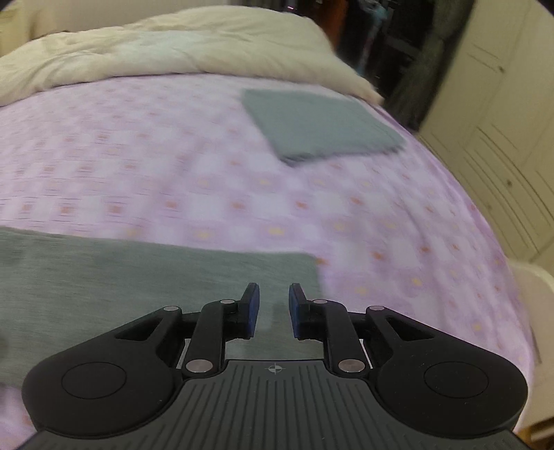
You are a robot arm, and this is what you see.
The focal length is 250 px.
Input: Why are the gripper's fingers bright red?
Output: They aren't red; they're black.
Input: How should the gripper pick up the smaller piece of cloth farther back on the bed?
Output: Pinch it gently by an edge or corner and lift slowly so the sheet beneath isn't pulled up too.
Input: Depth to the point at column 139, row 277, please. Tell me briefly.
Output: 19.7 cm from the camera.
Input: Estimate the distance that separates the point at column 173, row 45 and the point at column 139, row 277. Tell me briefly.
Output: About 70.5 cm apart.
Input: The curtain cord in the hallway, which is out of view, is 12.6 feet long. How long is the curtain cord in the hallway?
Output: The curtain cord in the hallway is 12.6 feet long.
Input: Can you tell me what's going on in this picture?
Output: A black two-fingered gripper is held over a bed with a pale purple patterned sheet, with grey-green cloths lying on it and cream bedding at the back.
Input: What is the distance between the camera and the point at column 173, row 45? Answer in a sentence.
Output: It's roughly 55.9 cm from the lens.
